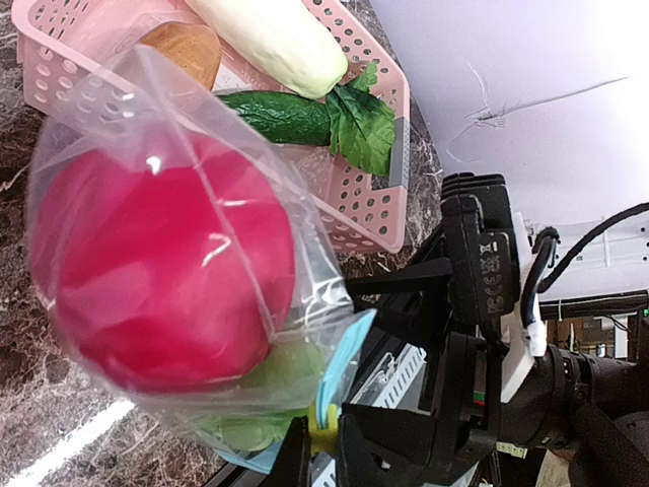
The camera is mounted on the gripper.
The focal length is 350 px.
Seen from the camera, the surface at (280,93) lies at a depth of 0.259 metres.
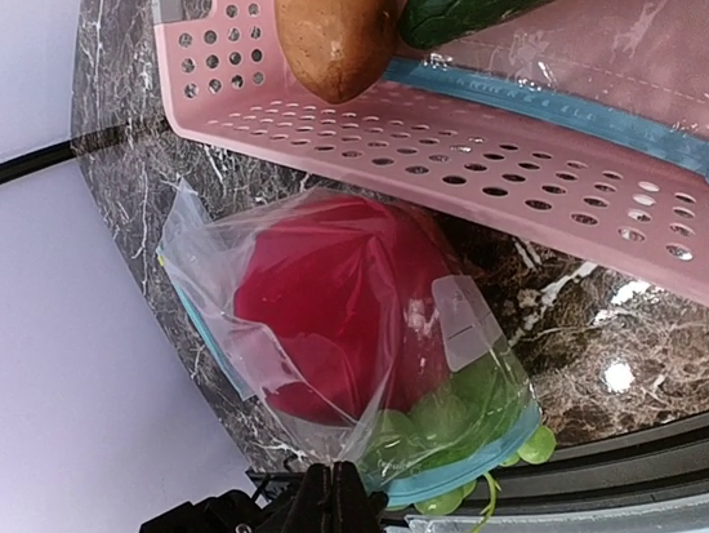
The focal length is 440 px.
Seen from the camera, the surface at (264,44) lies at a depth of 0.245 metres.
